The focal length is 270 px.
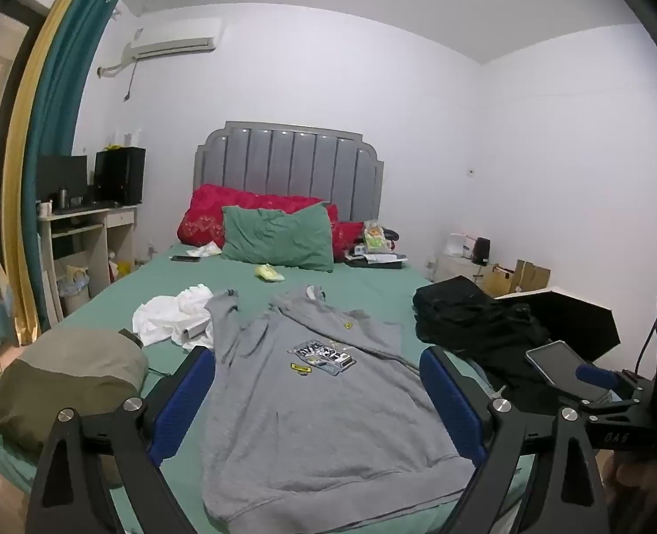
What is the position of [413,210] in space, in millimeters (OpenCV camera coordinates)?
(683, -456, 2104)

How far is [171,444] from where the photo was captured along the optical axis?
0.061 m

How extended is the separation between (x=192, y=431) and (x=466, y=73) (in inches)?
116.76

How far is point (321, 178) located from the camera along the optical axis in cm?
187.5

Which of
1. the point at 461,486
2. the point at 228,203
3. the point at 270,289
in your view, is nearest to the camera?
the point at 461,486

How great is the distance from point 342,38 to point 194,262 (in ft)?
6.542

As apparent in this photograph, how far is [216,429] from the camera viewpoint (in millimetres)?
355

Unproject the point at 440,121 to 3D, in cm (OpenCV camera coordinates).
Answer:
(95.4, -122.0, 192.2)

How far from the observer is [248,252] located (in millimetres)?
1334

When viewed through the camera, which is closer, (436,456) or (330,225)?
(436,456)

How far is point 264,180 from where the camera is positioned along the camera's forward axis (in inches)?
71.54

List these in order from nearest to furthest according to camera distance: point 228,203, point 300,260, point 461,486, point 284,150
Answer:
point 461,486 → point 300,260 → point 228,203 → point 284,150

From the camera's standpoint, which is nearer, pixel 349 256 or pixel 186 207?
pixel 349 256

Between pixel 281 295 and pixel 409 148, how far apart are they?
5.485 ft

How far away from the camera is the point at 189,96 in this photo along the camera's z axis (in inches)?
60.88

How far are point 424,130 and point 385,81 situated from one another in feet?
1.658

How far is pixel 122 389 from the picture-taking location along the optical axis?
0.320m

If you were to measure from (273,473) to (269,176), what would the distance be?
1.806 meters

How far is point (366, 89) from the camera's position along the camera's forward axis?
1.759 metres

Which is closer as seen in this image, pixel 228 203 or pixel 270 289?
pixel 270 289

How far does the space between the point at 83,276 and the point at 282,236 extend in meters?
1.259

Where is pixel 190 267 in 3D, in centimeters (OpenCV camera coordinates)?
(-63.0, 0.2, 114.6)

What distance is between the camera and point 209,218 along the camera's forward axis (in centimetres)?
144.9
